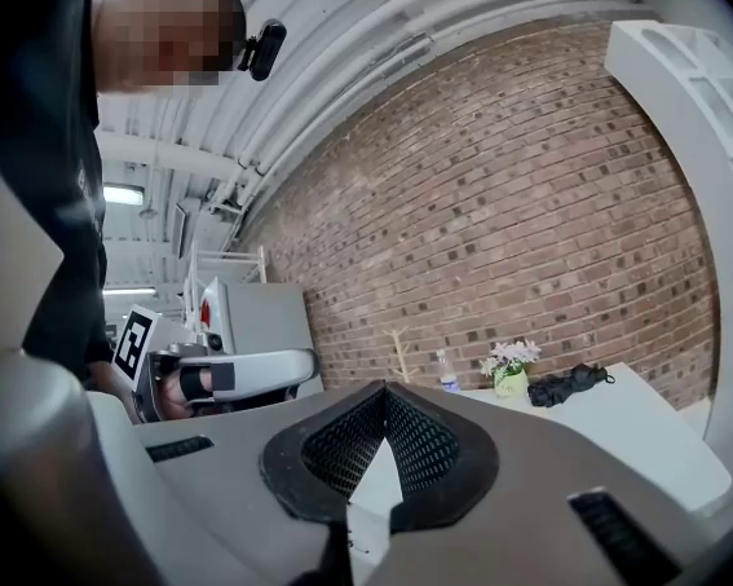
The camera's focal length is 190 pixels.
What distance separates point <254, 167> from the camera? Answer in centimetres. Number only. 132.8
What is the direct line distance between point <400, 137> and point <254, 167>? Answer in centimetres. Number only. 120.7
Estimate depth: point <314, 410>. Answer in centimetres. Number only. 7.3
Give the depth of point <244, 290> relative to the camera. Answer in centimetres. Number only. 98.9
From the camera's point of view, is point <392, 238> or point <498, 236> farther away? point <392, 238>
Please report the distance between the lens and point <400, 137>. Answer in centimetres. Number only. 87.5
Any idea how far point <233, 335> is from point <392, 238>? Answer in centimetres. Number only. 93.4
